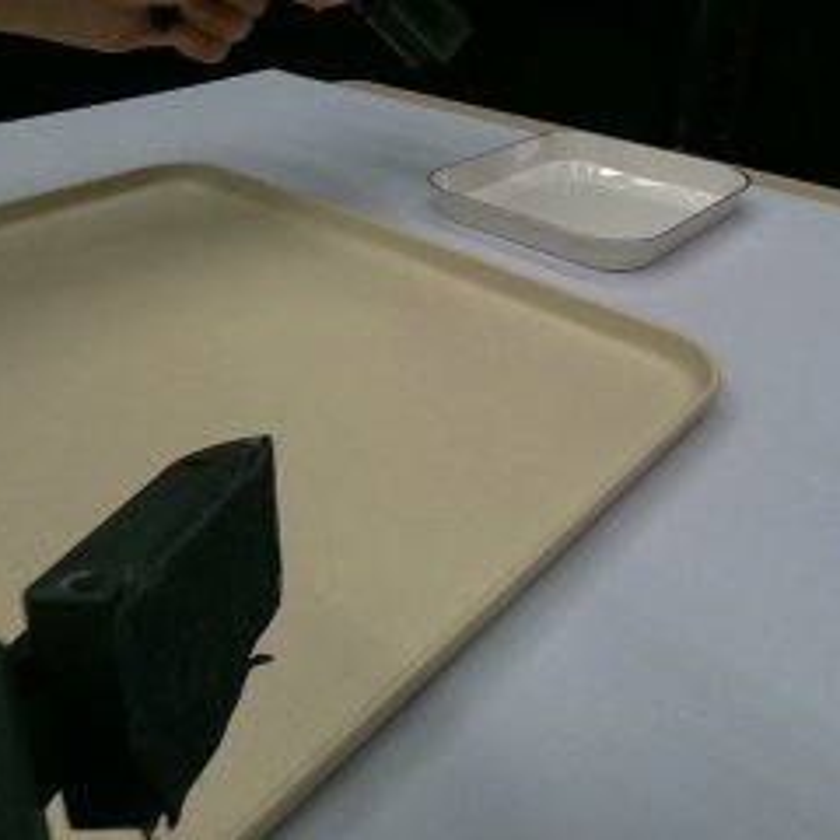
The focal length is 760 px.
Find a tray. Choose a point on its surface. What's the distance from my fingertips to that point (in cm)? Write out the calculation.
Where the fingertips would meet: at (556, 463), depth ≈ 11.2 cm
Tray: at (603, 201), depth ≈ 45.7 cm
Ahead = object depth − fingertip depth = 45.7 − 11.2 = 34.5 cm
Right of the fingertips ≈ 5.6 cm
Down from the fingertips ≈ -13.7 cm
Total distance = √(ahead² + right² + down²) = √(34.5² + 5.6² + (-13.7)²) = 37.5 cm
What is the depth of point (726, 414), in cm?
28.9
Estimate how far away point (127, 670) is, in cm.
6.4
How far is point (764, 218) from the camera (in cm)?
44.0
